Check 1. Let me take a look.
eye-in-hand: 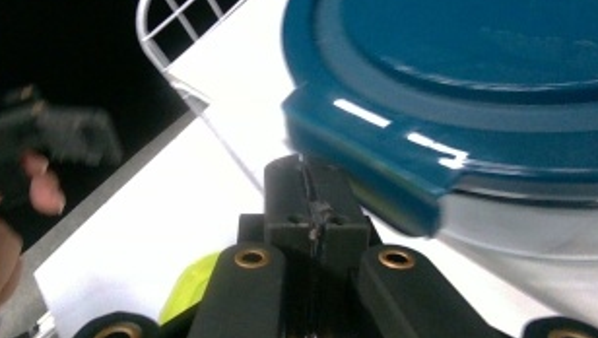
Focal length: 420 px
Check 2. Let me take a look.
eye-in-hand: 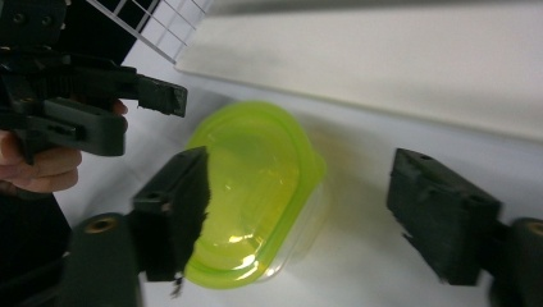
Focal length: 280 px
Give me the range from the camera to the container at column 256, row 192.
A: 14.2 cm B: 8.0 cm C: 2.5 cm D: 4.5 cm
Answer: A
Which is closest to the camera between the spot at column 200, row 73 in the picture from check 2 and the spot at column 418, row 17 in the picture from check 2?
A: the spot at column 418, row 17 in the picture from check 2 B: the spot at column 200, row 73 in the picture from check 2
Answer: A
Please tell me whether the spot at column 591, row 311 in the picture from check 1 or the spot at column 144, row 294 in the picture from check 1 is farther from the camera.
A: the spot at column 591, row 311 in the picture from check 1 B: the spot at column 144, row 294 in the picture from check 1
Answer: B
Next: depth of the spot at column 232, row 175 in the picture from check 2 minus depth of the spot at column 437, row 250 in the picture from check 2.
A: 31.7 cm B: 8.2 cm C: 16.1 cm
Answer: B
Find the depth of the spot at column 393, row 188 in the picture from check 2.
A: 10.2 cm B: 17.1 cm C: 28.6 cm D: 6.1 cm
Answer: A
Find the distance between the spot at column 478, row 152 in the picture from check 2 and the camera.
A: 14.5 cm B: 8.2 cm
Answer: A
